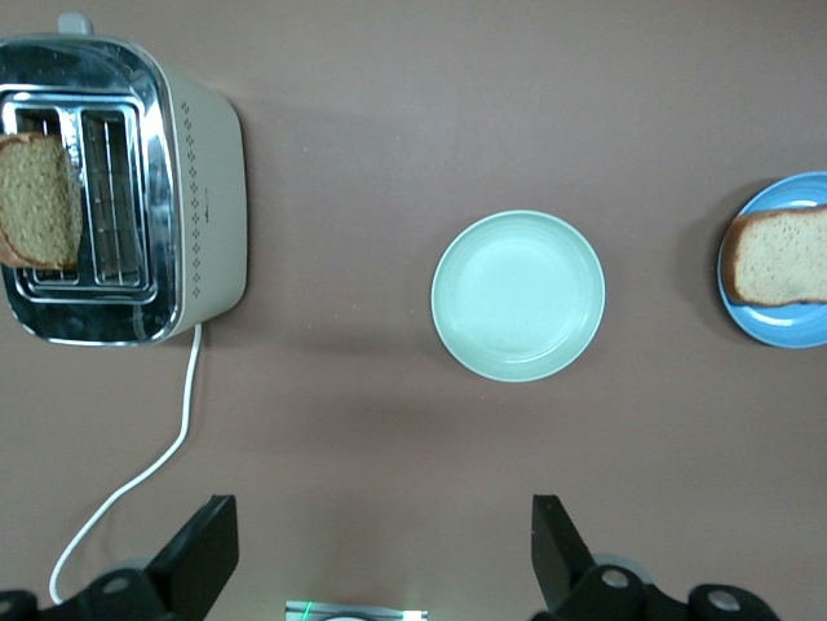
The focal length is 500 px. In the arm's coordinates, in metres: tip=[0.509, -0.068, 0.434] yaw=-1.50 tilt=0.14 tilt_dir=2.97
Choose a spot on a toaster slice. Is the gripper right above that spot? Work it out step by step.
Toaster slice: at (39, 199)
Spot straight below the gripper: (421, 286)
Offset right in the picture ≈ -0.299 m
Offset up in the picture ≈ 0.106 m
Picture right, in the arm's axes = (cos(yaw), sin(yaw)) = (cos(-1.50), sin(-1.50)) = (0.071, -0.997)
Picture up, in the arm's axes = (-sin(yaw), cos(yaw)) = (0.997, 0.071)
Move = offset right · picture right + offset up · picture up = -0.299 · (0.071, -0.997) + 0.106 · (0.997, 0.071) = (0.084, 0.306) m
Target = tip + move = (0.509, -0.068) + (0.084, 0.306) = (0.593, 0.238) m
Length of the move = √(0.084² + 0.306²) = 0.317 m
Lined up (within 0.02 m)? 0.317 ≥ 0.02, so no
